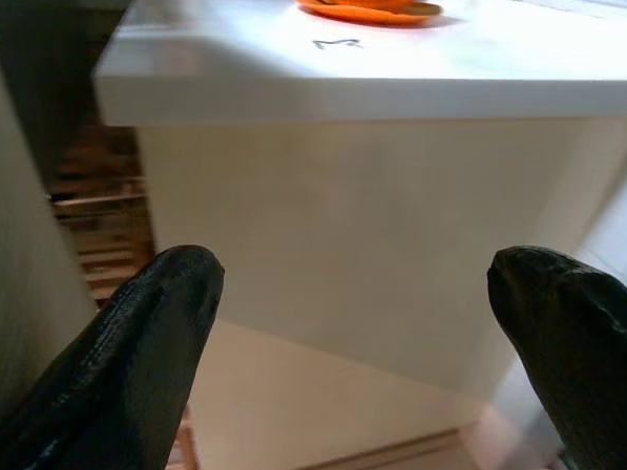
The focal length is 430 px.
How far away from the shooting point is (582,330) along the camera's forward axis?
0.231 feet

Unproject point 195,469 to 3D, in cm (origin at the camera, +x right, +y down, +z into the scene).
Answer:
(-19.1, 38.1, 69.5)

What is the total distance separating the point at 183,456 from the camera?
678 mm

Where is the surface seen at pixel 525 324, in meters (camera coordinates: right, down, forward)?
(0.045, 0.019, 0.088)

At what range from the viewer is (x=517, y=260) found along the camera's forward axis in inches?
3.63

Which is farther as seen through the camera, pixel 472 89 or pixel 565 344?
pixel 472 89

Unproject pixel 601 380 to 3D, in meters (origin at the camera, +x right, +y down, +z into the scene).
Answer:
(0.046, 0.023, 0.068)

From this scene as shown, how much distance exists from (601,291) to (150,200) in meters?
0.346

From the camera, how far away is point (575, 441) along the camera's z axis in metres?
0.076

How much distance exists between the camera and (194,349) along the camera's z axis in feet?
0.294

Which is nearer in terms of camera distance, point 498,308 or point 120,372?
point 120,372

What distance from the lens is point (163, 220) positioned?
37.5 centimetres

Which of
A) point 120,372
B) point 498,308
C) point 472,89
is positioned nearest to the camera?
point 120,372

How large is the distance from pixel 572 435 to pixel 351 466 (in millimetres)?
854

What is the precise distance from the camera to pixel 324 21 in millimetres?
516

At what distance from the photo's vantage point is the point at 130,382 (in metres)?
0.063

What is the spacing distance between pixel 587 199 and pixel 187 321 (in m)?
0.550

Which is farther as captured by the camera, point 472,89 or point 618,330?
point 472,89

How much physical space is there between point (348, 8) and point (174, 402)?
0.559m

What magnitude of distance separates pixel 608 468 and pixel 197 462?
0.725 meters

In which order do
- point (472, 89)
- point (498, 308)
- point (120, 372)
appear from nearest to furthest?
point (120, 372)
point (498, 308)
point (472, 89)

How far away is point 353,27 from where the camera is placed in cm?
49.3

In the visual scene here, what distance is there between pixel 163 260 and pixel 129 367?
2.6 centimetres
